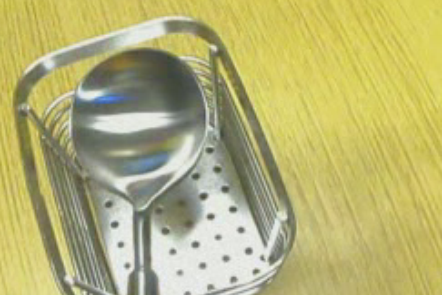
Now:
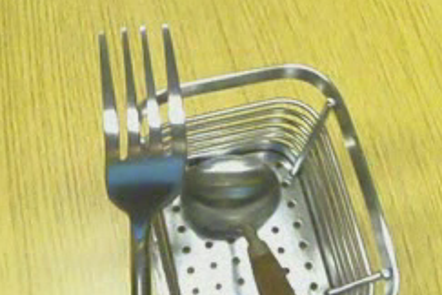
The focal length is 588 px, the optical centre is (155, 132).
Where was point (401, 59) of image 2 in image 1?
[325, 17]
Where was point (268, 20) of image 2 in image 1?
out of view
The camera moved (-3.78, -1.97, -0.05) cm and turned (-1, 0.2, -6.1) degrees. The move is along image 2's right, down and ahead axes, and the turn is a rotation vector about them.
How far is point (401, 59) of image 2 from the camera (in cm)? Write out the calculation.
In image 1: (325, 17)
Lens distortion: too large to triangulate
Depth ≈ 30.2 cm
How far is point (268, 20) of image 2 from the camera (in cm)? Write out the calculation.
In image 1: out of view, so can't triangulate
Depth ≈ 32.0 cm
